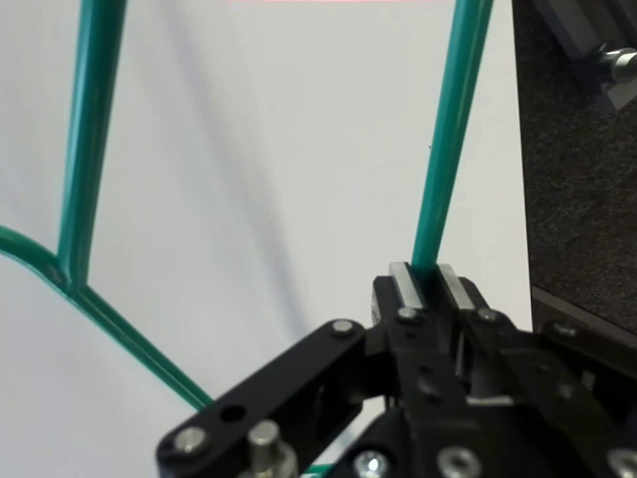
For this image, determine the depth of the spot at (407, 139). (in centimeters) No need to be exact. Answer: 22 cm
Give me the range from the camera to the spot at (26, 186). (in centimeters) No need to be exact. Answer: 23 cm
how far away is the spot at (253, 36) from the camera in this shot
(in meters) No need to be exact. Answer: 0.21 m
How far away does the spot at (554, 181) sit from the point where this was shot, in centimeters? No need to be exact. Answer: 100 cm
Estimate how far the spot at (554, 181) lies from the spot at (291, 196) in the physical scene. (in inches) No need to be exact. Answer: 37 in
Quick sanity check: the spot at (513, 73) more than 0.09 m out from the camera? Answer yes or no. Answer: yes
